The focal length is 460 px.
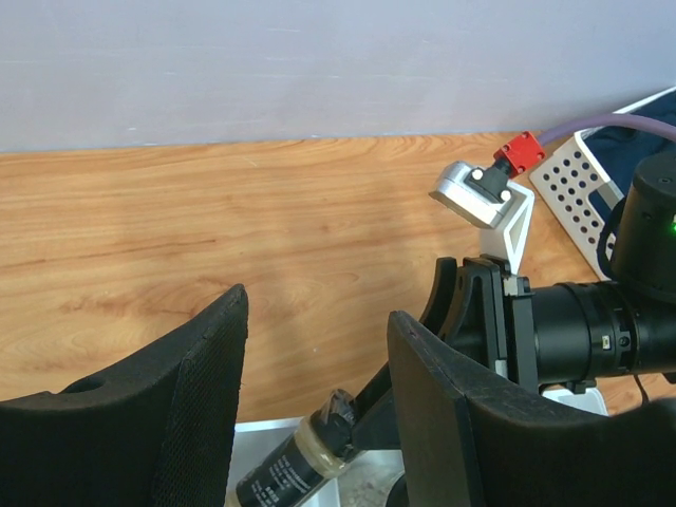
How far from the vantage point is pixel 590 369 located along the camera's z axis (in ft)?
0.83

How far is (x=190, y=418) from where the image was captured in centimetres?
8.0

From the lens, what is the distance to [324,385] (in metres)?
0.36

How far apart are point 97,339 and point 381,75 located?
1.023 ft

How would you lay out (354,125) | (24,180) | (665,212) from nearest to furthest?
(665,212) < (24,180) < (354,125)

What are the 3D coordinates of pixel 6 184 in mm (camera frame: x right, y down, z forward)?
(-247, -52, 327)

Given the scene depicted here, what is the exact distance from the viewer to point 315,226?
0.42 metres

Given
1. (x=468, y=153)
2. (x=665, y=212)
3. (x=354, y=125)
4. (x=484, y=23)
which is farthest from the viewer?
(x=468, y=153)

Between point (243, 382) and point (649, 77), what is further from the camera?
point (649, 77)

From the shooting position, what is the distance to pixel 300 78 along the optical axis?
0.37 meters

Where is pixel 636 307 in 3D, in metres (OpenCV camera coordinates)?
(0.160, 0.029, 0.249)

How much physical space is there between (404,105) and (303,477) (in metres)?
0.35

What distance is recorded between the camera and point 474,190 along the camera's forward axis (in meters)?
0.26

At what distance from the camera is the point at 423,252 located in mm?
456

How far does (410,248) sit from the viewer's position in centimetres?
45.1

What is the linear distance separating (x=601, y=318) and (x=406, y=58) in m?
0.26

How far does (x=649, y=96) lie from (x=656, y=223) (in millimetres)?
530

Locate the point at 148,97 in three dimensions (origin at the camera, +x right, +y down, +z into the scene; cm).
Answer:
(-14.1, -11.6, 33.3)

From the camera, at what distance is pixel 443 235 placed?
1.562 ft

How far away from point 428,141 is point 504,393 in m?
0.47

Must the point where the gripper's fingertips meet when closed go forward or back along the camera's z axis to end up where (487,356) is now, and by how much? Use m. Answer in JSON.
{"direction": "forward", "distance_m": 0.086}

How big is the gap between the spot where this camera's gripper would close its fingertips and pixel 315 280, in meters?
0.25

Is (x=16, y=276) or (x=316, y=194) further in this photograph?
(x=316, y=194)

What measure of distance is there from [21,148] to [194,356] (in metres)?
0.34

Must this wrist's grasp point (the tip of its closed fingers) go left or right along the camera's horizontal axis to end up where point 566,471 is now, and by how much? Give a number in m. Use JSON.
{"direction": "right", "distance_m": 0.031}

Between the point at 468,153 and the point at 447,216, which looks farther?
the point at 468,153

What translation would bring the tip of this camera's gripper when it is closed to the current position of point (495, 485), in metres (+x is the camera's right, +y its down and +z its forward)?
(0.028, 0.011, -0.088)
